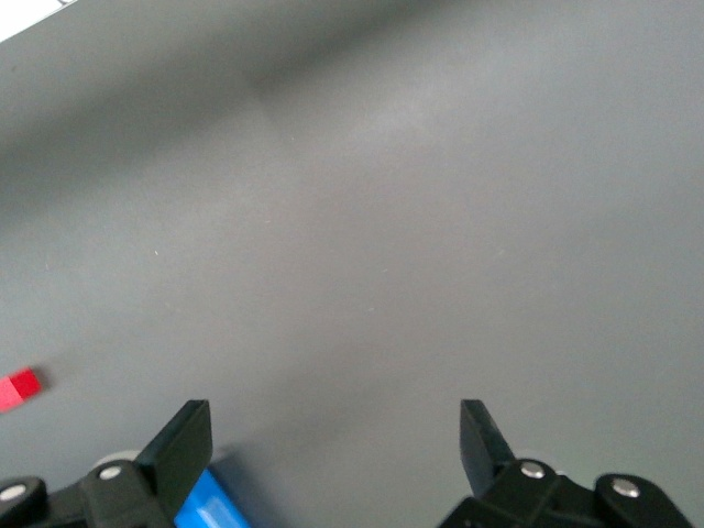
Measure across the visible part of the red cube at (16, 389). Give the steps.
True size: about 4.1 cm
Edge pixels: (9, 375), (22, 402)
Apparent size = sqrt((22 - 9)^2 + (402 - 375)^2) = 30 px
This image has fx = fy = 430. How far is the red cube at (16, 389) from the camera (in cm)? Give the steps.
Depth = focal length * true size / apparent size = 430 * 4.1 / 30 = 58.8 cm
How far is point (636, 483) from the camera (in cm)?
9.4
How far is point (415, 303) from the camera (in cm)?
57.6
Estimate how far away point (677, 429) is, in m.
0.61
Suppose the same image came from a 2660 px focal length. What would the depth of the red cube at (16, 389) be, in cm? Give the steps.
Depth = focal length * true size / apparent size = 2660 * 4.1 / 30 = 363.5 cm
